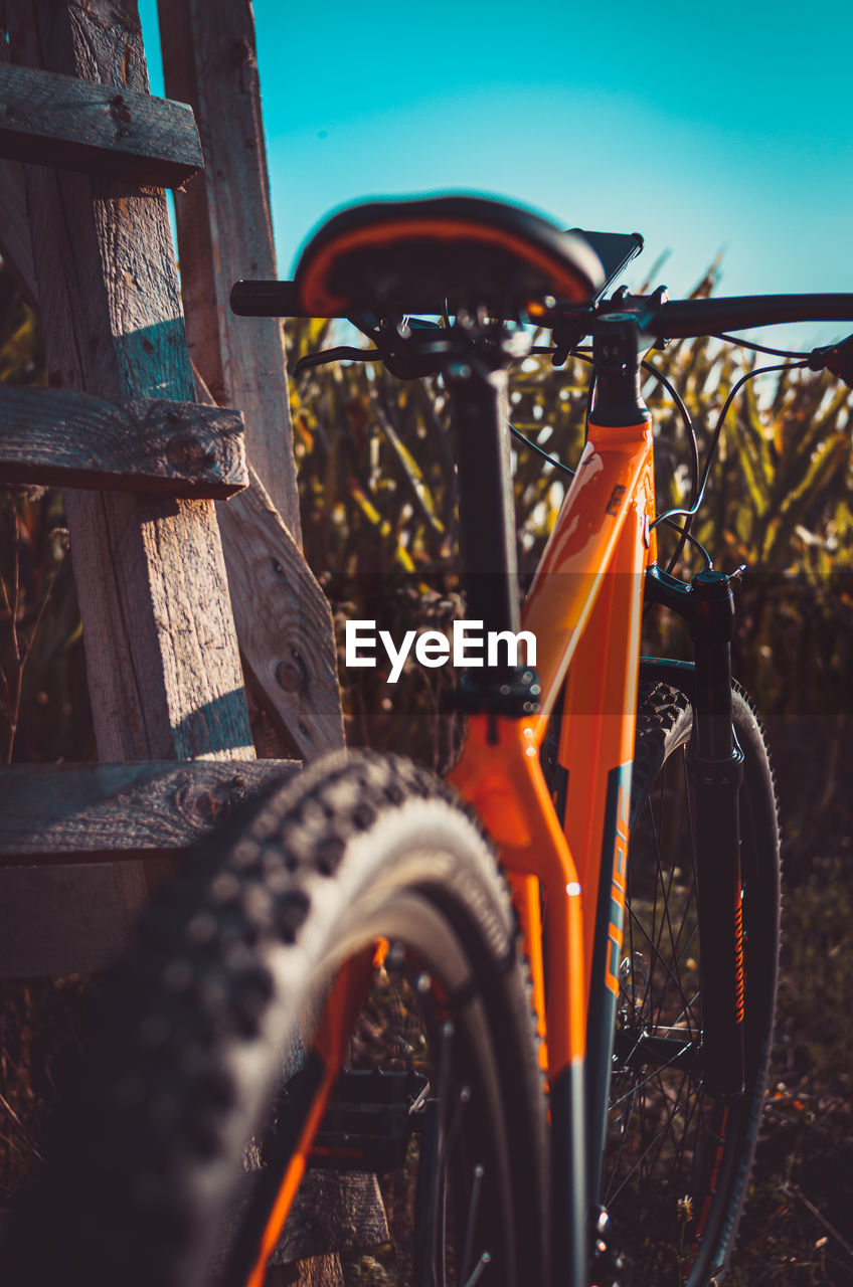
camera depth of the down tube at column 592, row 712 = 108.5 cm
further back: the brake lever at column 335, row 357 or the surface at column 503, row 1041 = the brake lever at column 335, row 357
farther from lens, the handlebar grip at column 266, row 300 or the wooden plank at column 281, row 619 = the wooden plank
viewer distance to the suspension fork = 126.6 cm
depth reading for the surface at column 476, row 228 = 81.2 cm
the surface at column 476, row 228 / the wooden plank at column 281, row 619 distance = 65.1 cm
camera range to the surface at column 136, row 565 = 121.3 cm
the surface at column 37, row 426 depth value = 113.3 cm
